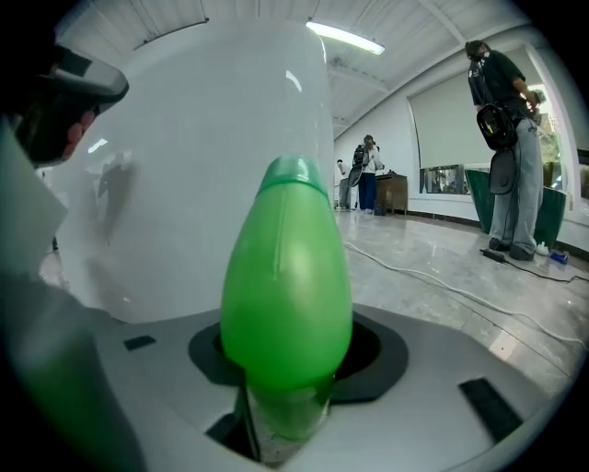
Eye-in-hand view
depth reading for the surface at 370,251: 58 centimeters
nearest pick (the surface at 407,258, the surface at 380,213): the surface at 407,258
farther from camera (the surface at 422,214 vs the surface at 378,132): the surface at 378,132
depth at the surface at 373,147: 213 centimeters
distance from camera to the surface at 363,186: 248 centimeters
